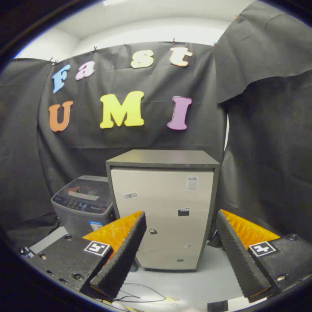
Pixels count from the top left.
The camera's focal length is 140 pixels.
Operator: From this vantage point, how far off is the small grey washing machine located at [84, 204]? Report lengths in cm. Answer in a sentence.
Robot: The small grey washing machine located at [84, 204] lies at roughly 62.5 centimetres from the camera.
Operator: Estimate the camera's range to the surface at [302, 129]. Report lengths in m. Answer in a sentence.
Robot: From the lens, the surface at [302, 129] is about 0.291 metres away.
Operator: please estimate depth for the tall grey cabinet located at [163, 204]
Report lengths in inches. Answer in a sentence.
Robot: From where the picture was taken, the tall grey cabinet located at [163, 204] is about 20.0 inches away.
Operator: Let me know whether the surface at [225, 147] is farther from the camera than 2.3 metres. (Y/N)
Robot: N
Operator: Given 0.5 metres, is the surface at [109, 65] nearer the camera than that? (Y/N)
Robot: N
